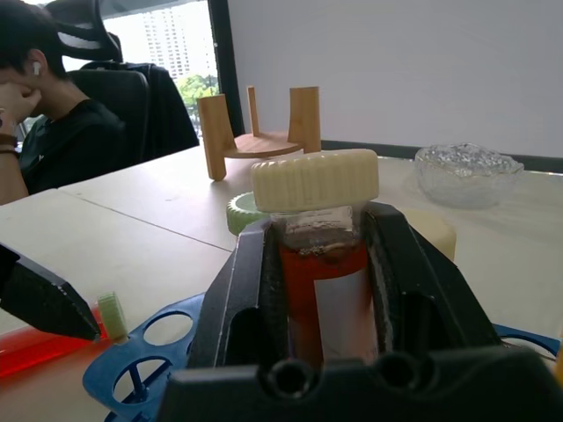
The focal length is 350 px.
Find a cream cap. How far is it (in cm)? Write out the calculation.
Pixel: (327, 179)
Endpoints: (253, 189), (378, 172)
Span in pixels = √((378 − 253)² + (189 − 172)²) = 126 px
True span ≈ 3.0 cm
Depth = focal length × true span / span in pixels = 350 × 3.0 / 126 = 8.3 cm
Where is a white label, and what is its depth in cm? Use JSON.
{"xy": [345, 299], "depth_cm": 8.7}
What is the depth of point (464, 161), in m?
0.447
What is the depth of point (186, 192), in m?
0.552
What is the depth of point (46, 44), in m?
0.886
